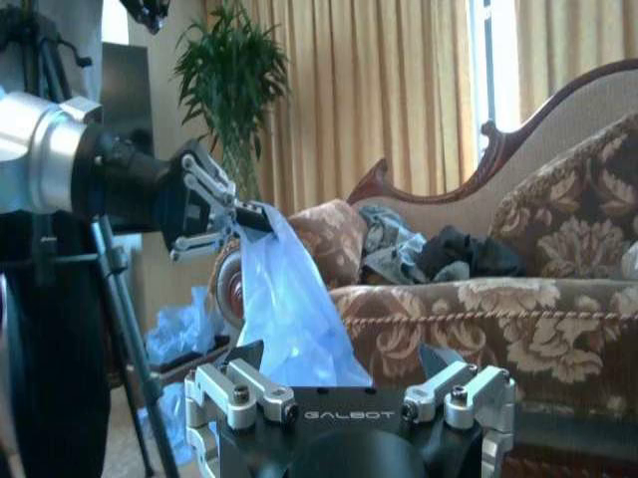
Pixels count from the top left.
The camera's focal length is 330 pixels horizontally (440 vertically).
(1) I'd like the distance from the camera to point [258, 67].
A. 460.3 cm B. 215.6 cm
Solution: B. 215.6 cm
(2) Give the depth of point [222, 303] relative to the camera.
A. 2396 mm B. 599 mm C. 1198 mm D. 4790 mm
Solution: C. 1198 mm
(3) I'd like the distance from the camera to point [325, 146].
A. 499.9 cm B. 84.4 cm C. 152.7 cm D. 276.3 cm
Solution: D. 276.3 cm
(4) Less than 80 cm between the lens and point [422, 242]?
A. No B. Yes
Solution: A. No
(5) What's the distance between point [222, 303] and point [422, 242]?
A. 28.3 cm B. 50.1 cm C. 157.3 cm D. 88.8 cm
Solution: D. 88.8 cm
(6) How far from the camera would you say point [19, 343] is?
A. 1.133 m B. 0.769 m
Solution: B. 0.769 m
